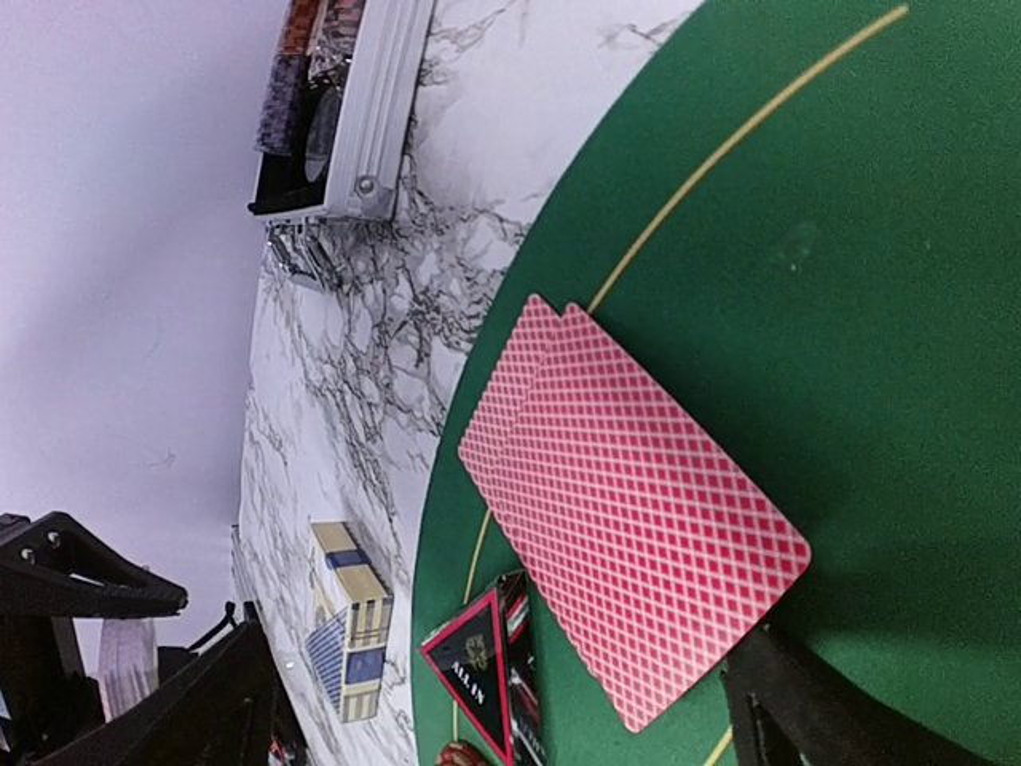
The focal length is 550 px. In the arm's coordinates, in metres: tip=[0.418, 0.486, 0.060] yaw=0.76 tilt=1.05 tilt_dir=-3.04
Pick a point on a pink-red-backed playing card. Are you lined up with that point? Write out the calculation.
Pink-red-backed playing card: pixel (654, 549)
Where the gripper would land, going straight down: (624, 618)
Offset right in the image: about 0.008 m
Offset up in the image: about 0.017 m
Image right, in the arm's axes = (cos(yaw), sin(yaw)) = (cos(0.76), sin(0.76)) = (0.725, 0.689)
Image up, in the arm's axes = (-sin(yaw), cos(yaw)) = (-0.689, 0.725)
Move = offset right * image right + offset up * image up = 0.008 * (0.725, 0.689) + 0.017 * (-0.689, 0.725) = (-0.006, 0.018) m
Target = tip + move = (0.418, 0.486) + (-0.006, 0.018) = (0.412, 0.504) m
Length of the move = sqrt((-0.006)^2 + 0.018^2) = 0.019 m
Lined up (within 0.02 m)? 0.019 < 0.02, so yes
